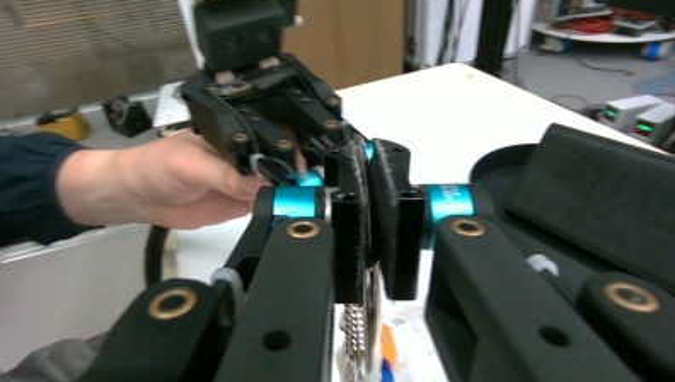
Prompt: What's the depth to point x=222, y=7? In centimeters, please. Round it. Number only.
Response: 18

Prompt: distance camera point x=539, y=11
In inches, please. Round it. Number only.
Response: 96

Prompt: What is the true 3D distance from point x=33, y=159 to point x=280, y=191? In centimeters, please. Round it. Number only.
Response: 26

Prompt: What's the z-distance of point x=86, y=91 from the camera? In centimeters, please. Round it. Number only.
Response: 196

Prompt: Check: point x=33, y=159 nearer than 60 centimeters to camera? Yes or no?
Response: yes

